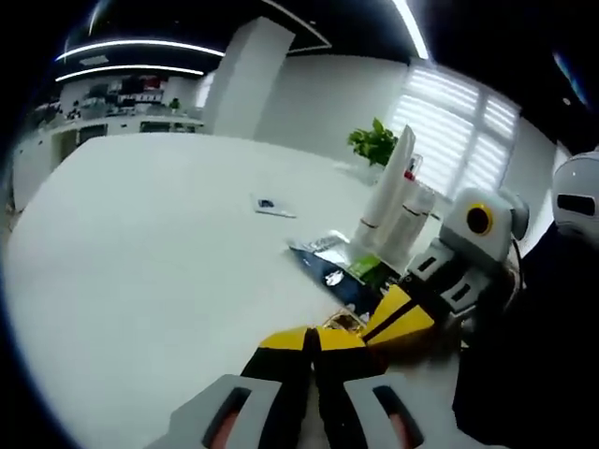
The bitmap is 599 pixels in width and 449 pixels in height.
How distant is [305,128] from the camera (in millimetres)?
2851

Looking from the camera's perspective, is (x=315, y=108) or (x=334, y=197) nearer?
(x=334, y=197)

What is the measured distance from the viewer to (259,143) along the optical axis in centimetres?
101.8

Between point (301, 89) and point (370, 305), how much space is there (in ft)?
11.944

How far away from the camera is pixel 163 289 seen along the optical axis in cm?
11.3

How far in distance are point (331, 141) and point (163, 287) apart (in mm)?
2955

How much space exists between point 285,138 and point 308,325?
11.360ft

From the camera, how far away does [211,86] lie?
6.794 feet

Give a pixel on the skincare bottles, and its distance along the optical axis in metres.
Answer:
(394, 213), 0.269 metres

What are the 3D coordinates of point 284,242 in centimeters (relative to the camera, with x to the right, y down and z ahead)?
(-2.8, 0.7, 22.7)

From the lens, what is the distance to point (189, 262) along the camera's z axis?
14.8 centimetres

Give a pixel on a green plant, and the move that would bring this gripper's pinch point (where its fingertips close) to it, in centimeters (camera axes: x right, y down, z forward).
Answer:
(374, 145), offset (35.3, -53.5, 80.8)

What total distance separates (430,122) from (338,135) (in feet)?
4.342

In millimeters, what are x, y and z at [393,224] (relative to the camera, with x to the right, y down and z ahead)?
(120, -17, 262)

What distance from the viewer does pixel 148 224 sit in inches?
6.35

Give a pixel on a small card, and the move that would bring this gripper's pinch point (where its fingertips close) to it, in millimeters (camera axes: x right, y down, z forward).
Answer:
[271,207], offset (-54, -96, 177)

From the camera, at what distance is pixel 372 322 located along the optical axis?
12.6 cm

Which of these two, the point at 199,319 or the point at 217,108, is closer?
the point at 199,319

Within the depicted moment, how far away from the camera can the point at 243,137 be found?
252.4cm

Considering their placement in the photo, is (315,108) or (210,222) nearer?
(210,222)

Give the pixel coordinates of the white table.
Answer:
[140,271]
